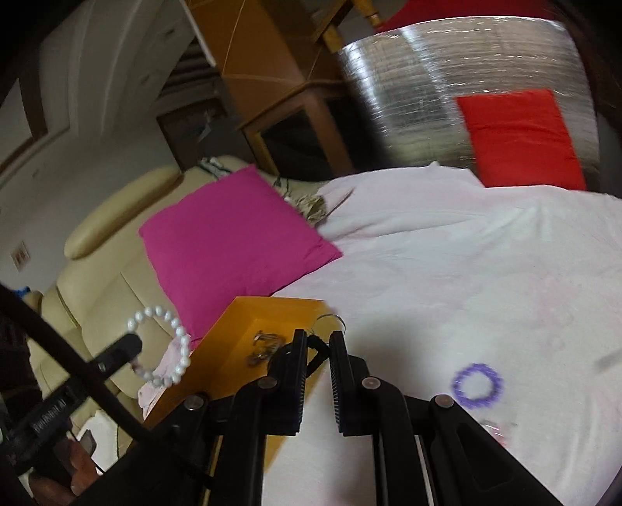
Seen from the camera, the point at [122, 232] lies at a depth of 58 cm.
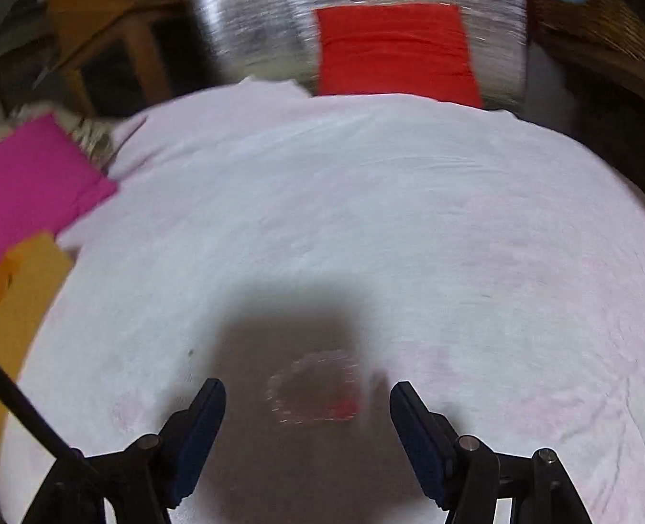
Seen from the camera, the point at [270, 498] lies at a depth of 10 cm.
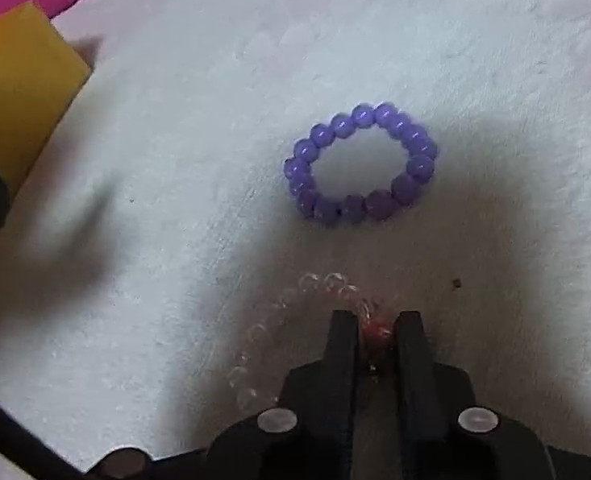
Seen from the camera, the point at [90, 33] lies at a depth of 33 cm.
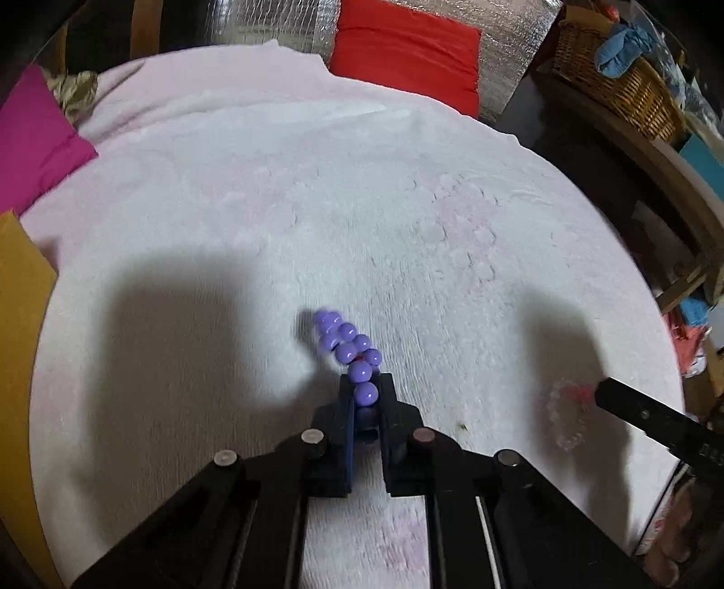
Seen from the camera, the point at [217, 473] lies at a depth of 6 cm.
